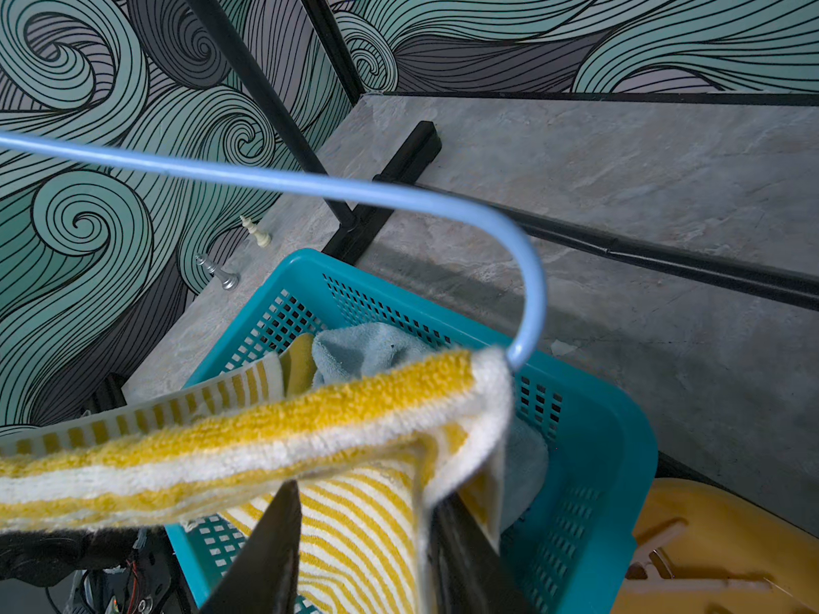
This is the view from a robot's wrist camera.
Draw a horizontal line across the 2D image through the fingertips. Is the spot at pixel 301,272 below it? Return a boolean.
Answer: false
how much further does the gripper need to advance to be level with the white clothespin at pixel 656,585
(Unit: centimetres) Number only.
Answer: 5.8
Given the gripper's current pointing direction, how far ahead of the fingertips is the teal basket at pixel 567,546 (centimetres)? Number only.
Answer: 5.5
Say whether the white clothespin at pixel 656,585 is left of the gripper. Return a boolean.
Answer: false
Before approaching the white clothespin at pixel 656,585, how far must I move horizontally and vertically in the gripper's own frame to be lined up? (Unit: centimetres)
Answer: 18.4 to the right, 15.5 down
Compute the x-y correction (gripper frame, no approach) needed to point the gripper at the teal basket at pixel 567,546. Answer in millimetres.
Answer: 116 to the right, 113 down
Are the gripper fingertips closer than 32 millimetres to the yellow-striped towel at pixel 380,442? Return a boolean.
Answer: true
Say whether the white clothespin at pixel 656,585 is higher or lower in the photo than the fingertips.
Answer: lower
